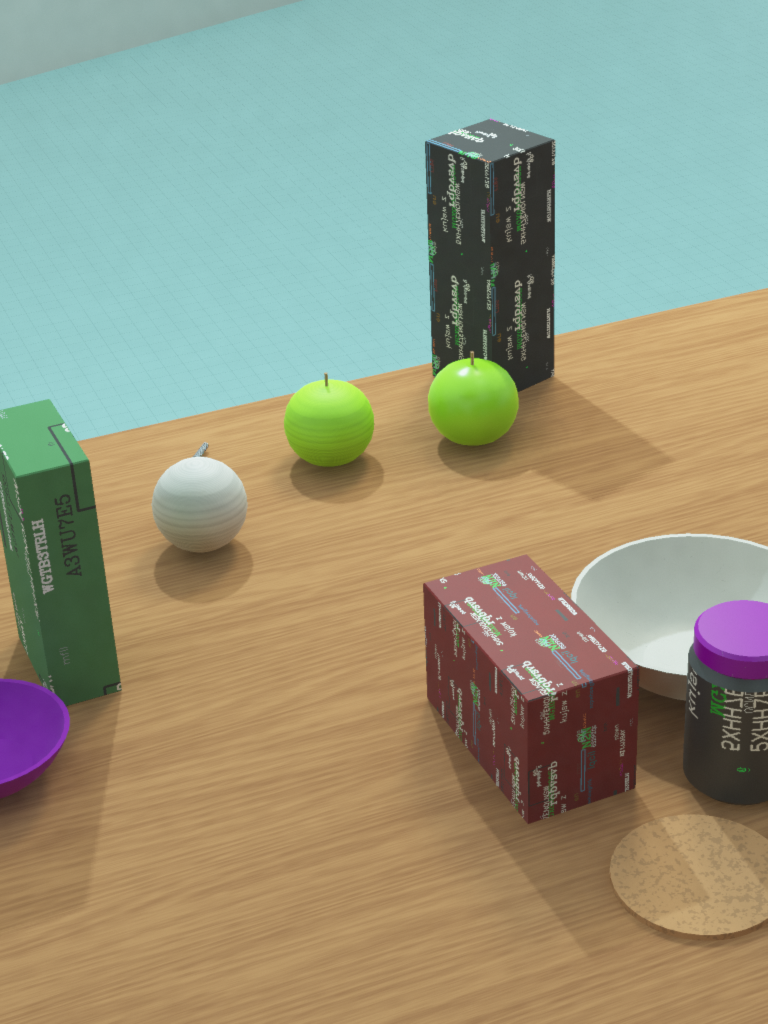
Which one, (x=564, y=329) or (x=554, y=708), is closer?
(x=554, y=708)

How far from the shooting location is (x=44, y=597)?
3.591 ft

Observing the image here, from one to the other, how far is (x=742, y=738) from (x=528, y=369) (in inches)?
20.63

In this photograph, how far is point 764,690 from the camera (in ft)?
3.23

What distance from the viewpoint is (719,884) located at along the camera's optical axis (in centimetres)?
97.2

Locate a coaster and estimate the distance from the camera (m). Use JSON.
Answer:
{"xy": [693, 877], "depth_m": 0.978}

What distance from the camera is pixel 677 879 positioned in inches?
38.47

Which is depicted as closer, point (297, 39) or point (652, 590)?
point (652, 590)

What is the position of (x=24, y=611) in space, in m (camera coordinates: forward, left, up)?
(1.149, 0.221, -0.061)

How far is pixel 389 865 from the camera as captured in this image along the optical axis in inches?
39.44

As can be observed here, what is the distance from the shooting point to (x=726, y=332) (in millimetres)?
1543

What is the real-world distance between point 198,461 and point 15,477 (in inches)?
8.83

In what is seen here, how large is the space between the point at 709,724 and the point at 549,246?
20.80 inches

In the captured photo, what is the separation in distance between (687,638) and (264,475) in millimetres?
361

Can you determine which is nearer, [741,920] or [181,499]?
[741,920]

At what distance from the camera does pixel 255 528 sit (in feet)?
4.29

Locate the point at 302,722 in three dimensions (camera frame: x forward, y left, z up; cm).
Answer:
(111.3, 4.8, -12.5)

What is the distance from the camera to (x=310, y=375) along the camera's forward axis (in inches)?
130.42
